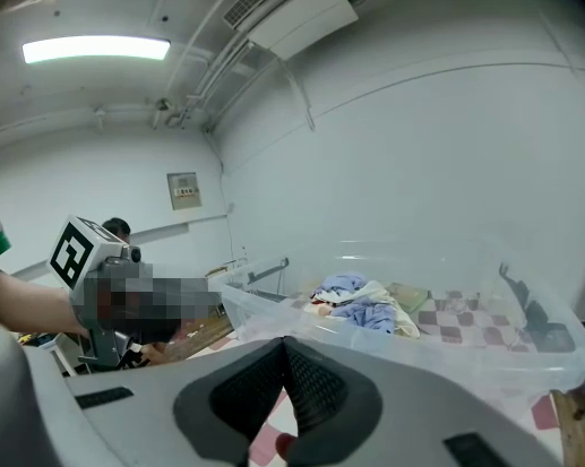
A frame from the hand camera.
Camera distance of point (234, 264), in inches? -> 108.1 in
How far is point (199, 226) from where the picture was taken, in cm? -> 239.5 cm
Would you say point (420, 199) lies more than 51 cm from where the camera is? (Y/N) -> Y
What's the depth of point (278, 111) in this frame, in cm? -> 179.4 cm
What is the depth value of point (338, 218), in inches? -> 63.9 in
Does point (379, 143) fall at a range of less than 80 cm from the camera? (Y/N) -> N
